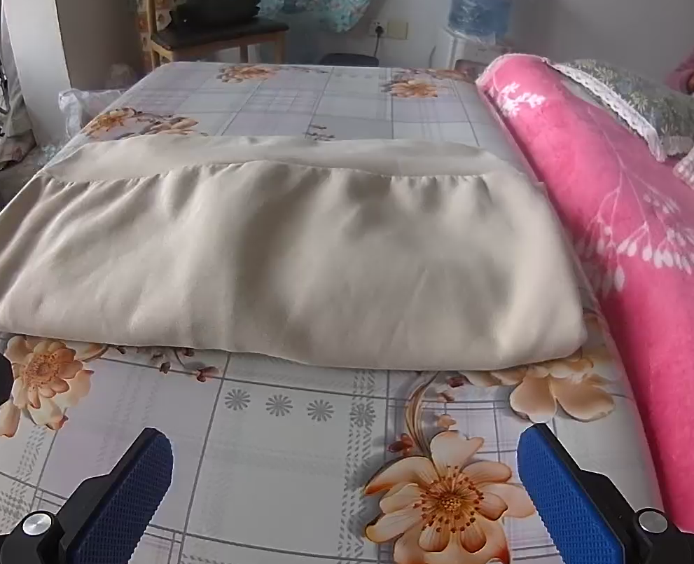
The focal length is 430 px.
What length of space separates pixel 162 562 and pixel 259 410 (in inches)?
4.15

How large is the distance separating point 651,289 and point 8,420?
500 mm

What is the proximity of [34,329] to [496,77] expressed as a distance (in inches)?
30.83

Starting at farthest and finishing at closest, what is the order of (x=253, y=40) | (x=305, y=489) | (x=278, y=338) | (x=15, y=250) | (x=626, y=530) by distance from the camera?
(x=253, y=40) > (x=15, y=250) > (x=278, y=338) > (x=305, y=489) > (x=626, y=530)

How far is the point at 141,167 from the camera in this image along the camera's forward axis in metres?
0.35

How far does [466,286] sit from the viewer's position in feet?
0.88

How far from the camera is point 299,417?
0.24 m

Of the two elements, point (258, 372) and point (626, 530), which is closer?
point (626, 530)

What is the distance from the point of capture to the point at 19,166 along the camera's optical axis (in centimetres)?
136.7

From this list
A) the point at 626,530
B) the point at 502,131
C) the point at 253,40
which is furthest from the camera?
the point at 253,40

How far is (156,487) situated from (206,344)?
16.1 centimetres

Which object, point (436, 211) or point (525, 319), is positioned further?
point (436, 211)

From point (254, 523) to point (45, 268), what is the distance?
24.2 cm

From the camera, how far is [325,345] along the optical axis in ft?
0.82

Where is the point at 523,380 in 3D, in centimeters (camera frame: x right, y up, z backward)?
(11.2, -6.1, -25.1)

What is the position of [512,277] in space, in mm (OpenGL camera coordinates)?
(113, 5, -279)

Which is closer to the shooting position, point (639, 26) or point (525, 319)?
point (525, 319)

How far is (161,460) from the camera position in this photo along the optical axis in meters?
0.10

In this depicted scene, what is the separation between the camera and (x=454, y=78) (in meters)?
0.66

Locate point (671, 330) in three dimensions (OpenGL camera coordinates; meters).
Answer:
(0.253, -0.032, -0.264)

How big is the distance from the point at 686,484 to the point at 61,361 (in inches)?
16.97

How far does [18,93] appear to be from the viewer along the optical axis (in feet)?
4.25

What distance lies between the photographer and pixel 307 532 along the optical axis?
0.19 meters
